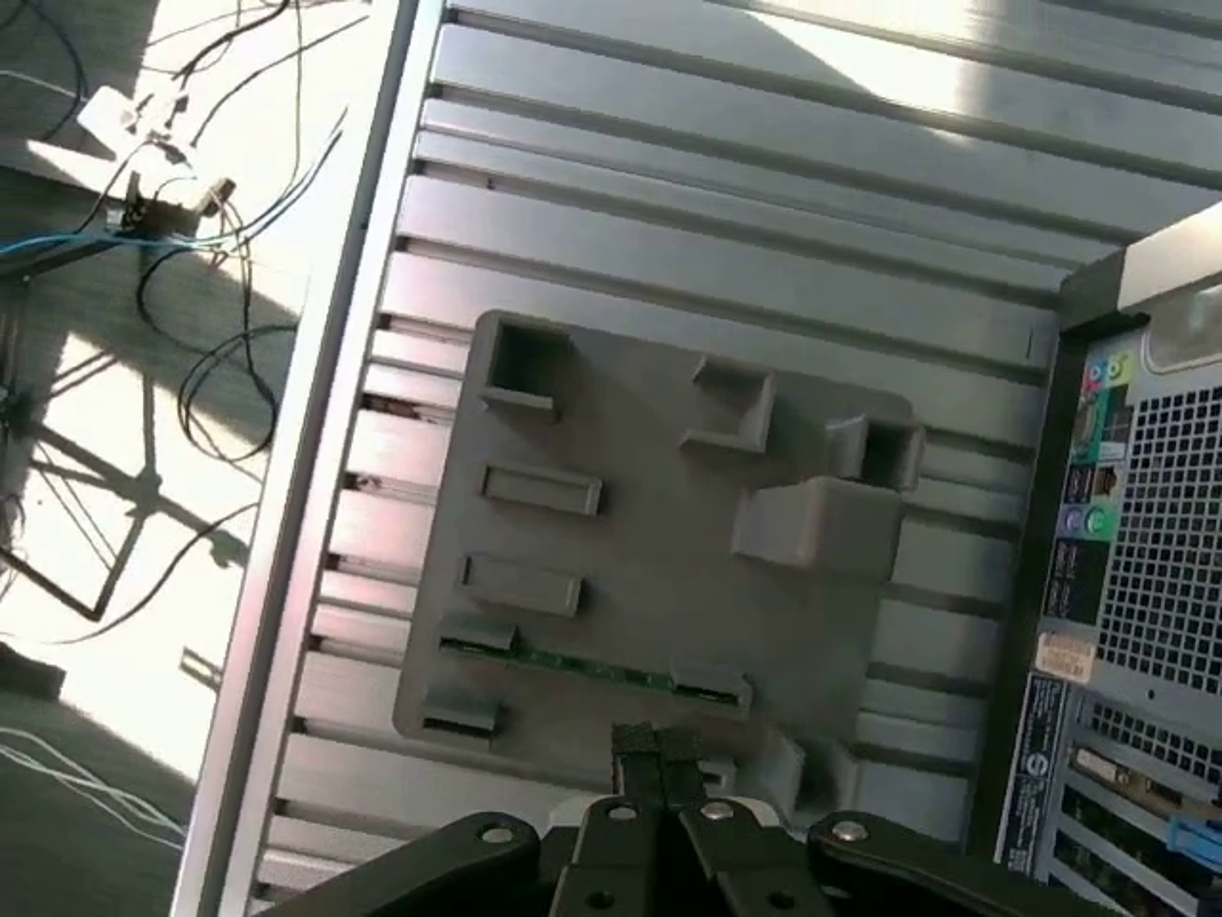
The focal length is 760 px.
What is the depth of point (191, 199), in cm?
119.0
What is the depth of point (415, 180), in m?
0.371
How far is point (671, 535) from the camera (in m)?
0.360
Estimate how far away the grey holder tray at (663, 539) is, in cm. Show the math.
True span ≈ 21.5 cm
Edge pixels: (434, 523), (875, 617)
Span in pixels = √((875 − 434)² + (617 − 523)²) = 451 px
Depth = focal length × true span / span in pixels = 760 × 21.5 / 451 = 36.2 cm
